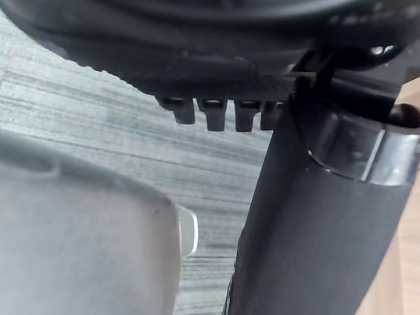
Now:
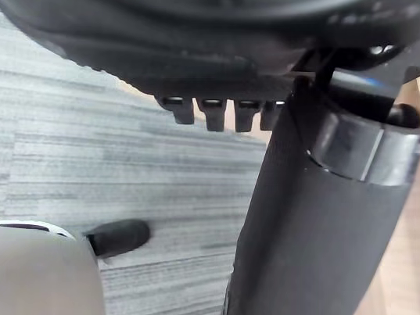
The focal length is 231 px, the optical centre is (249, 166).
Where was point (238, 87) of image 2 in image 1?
on the gripper
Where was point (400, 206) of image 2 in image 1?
on the gripper
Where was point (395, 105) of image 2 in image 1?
on the gripper
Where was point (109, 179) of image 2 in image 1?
[110, 146]
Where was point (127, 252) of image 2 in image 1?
hidden
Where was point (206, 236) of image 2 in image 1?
[213, 233]
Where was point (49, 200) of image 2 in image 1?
hidden
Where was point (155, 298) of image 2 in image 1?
hidden
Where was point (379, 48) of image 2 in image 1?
on the gripper
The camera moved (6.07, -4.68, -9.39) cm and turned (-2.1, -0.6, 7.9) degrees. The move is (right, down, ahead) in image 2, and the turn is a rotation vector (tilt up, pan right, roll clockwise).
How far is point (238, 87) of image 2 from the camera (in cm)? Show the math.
Match in image 1: it moves with the camera, so can't triangulate
Depth: about 8.1 cm
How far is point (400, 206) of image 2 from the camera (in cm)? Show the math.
Match in image 1: it moves with the camera, so can't triangulate
Depth: about 4.9 cm
